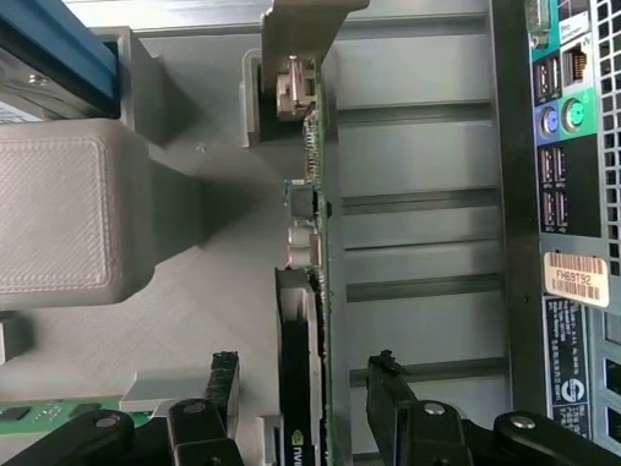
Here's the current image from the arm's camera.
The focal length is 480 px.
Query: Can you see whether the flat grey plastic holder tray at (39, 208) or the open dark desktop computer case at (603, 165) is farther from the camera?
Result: The open dark desktop computer case.
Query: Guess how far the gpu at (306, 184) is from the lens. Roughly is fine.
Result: 0.15 meters.
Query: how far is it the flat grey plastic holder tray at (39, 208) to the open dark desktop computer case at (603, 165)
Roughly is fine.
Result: 0.17 meters.
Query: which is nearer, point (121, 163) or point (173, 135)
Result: Point (121, 163).
